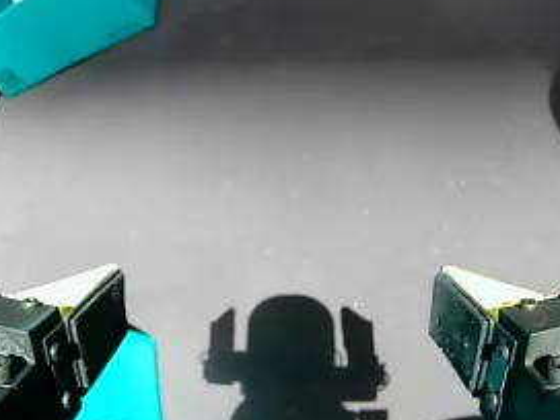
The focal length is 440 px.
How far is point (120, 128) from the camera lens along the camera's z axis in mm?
486

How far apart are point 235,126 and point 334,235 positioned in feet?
0.512

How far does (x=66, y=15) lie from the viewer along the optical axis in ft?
1.627

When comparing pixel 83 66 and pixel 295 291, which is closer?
pixel 295 291

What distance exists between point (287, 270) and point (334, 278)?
40 millimetres

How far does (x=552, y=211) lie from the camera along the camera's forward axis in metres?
0.293

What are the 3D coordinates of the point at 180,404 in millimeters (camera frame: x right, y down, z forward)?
(-82, 169, 338)

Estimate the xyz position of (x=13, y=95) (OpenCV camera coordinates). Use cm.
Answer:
(-44.9, -16.7, 61.4)

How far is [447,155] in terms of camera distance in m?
0.342

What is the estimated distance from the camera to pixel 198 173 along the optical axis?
0.422 meters

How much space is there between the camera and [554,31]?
0.340 meters

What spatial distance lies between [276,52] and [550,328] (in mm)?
431

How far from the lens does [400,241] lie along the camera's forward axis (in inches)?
13.06

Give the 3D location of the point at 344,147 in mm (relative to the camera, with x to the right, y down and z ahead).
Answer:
(57, -54, 378)

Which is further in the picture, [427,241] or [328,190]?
[328,190]

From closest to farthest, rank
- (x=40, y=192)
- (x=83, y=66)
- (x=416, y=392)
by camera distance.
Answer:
1. (x=416, y=392)
2. (x=40, y=192)
3. (x=83, y=66)

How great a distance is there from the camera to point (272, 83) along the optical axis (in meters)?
0.433

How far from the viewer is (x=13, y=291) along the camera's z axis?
44.8cm

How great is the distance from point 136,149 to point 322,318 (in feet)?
0.905

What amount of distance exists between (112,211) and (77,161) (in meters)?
0.104

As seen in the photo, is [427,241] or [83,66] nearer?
[427,241]

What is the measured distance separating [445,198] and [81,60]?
1.763ft

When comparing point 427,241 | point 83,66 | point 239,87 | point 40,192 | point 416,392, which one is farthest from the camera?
point 83,66
